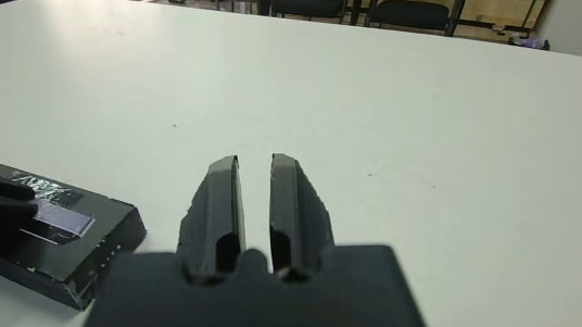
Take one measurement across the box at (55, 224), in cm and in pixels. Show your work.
Physical size ~ 6.0 cm
Endpoints: (26, 287), (73, 187)
Size in pixels = sqrt((73 - 26)**2 + (287 - 187)**2) = 110 px
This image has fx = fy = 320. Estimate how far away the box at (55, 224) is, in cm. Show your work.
Distance from the camera = focal length * physical size / size in pixels = 320 * 6.0 / 110 = 17.5 cm
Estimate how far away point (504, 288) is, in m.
0.174
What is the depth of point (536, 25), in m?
2.234
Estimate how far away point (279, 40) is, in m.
0.503
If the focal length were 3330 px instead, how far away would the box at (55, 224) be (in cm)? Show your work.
Distance from the camera = focal length * physical size / size in pixels = 3330 * 6.0 / 110 = 181.6 cm
